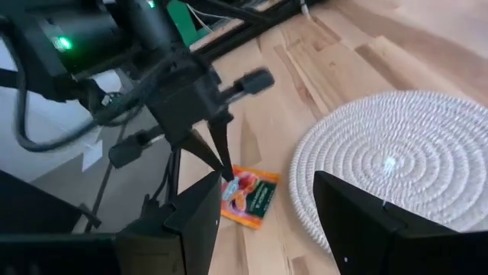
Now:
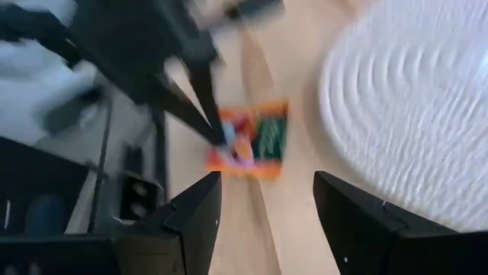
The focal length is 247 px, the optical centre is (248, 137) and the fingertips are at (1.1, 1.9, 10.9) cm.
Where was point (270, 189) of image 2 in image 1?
[251, 239]
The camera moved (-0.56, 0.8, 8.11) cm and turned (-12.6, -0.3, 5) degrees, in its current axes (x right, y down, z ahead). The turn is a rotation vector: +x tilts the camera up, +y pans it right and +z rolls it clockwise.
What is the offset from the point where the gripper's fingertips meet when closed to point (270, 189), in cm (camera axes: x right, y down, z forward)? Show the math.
Match in image 1: (251, 239)
Lens distortion: small
With the camera's turn undone = (251, 239) rotated by (12.6, 0.3, -5) degrees = (258, 179)
Parallax in x = 258 - 270 = -12 px
Pixels from centre = 258 - 248 = 10 px
Depth = (focal length × move right - pixels from centre × move ahead) / parallax = (247 × (-0.56) - 10 × 8.11) / (-12) = (-138.32 - 81.1) / (-12) = -219.42 / (-12) = 18.3 cm
Right of the camera = (x - centre x) × depth / focal length = (270 - 248) × 18.3 / 247 = 1.6 cm
Down from the camera = (y - centre y) × depth / focal length = (189 - 137) × 18.3 / 247 = 3.9 cm
Offset = (right, down, depth) - fingertips = (1.6, 3.9, 18.3) - (1.1, 1.9, 10.9) = (0.5, 2.0, 7.4) cm
Is that point where the fingertips would close? no
